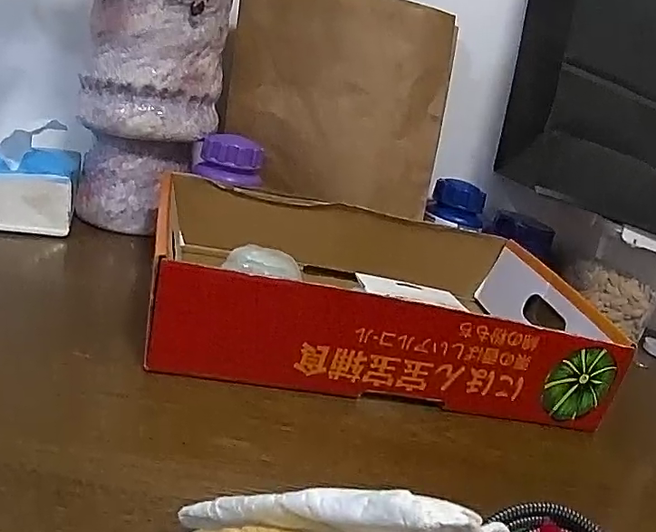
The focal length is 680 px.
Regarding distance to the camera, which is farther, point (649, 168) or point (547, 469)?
point (649, 168)

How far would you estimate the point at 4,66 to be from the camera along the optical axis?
25.27 inches

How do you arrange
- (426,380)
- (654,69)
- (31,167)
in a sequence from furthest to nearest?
1. (654,69)
2. (31,167)
3. (426,380)

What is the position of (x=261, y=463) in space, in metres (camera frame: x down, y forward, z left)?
(0.097, 0.320, 0.032)

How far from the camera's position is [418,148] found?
2.072ft

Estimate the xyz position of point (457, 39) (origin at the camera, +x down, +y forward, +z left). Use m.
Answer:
(-0.229, 0.645, -0.134)

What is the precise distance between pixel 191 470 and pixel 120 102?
1.171 ft

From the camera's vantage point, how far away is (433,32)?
0.60m

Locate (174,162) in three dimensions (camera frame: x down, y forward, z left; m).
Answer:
(-0.094, 0.588, 0.133)

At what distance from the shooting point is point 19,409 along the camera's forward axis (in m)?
0.31

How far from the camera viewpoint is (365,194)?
2.072ft

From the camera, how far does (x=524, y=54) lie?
659 mm

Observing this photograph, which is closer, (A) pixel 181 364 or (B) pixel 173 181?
(A) pixel 181 364

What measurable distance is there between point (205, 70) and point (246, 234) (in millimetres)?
150

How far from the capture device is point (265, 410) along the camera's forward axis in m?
0.37

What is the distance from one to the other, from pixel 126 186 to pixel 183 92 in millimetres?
99

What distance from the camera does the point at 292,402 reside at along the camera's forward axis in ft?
1.26

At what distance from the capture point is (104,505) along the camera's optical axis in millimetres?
261

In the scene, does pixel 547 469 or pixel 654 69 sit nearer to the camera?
pixel 547 469

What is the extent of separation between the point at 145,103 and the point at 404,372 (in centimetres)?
31.6

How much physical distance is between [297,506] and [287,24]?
0.51 m

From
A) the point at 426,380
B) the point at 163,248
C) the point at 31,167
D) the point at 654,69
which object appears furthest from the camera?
the point at 654,69

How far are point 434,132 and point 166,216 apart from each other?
1.018 feet
